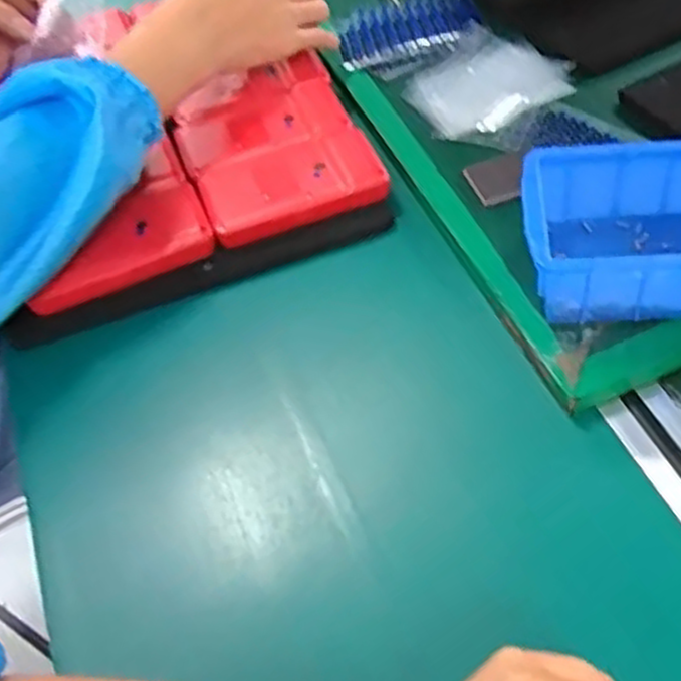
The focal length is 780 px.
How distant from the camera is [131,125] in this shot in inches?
19.13

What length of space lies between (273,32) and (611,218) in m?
0.28

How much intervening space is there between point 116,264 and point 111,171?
61 mm

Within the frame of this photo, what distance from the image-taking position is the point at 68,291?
510 mm

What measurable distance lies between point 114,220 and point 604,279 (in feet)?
1.06

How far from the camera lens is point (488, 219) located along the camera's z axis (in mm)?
502

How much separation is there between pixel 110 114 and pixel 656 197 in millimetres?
329

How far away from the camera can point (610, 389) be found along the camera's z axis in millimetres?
412

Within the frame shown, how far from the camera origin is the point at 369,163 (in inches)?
21.20

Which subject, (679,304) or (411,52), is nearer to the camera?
(679,304)

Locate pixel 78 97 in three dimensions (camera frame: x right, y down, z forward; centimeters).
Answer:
(-15.0, -14.1, 47.9)

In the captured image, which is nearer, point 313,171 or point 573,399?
point 573,399

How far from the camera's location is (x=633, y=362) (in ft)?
1.35

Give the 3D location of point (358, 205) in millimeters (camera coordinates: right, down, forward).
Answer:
(13, -91, 529)

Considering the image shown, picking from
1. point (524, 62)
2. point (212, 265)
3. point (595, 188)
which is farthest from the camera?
point (524, 62)

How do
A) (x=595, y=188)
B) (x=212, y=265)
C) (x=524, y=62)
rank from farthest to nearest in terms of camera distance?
(x=524, y=62) > (x=212, y=265) > (x=595, y=188)

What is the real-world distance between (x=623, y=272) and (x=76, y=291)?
33.2cm

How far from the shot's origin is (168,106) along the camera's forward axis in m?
0.57

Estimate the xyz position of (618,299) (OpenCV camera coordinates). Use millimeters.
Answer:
(153, -23, 414)

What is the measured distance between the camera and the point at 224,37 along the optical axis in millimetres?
565

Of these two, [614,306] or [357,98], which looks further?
[357,98]

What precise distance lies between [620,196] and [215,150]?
28.6 cm

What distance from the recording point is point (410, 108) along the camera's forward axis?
580 millimetres
